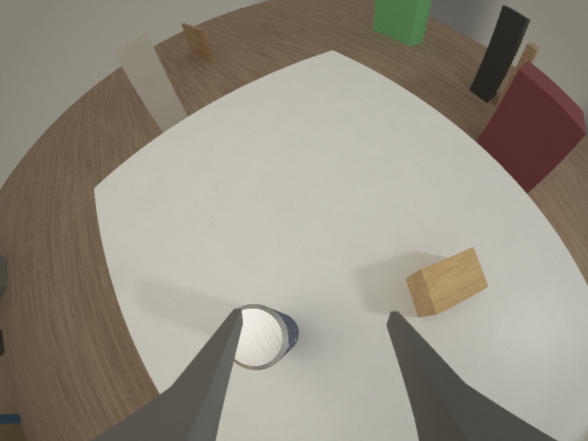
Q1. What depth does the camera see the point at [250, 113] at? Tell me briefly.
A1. Around 46.3 cm.

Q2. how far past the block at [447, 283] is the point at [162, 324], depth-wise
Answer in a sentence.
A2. It's 5.8 cm deeper.

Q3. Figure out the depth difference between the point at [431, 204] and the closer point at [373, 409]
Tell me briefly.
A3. Roughly 11.4 cm farther from the camera.

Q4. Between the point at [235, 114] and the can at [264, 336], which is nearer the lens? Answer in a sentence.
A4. The can at [264, 336] sits closer.

